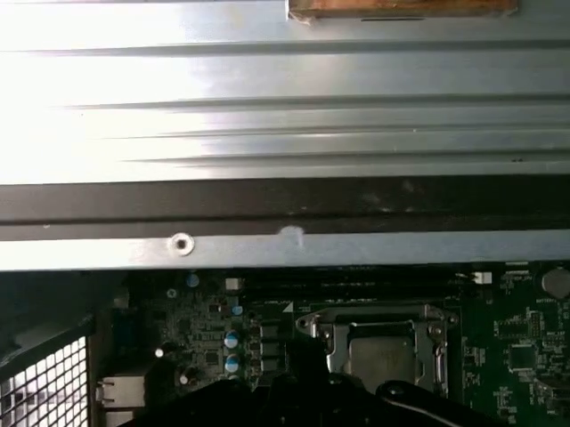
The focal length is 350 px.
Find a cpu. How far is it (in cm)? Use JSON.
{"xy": [383, 357], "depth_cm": 21.4}
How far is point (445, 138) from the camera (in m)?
0.25
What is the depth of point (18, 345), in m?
0.11
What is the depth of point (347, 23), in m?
0.25
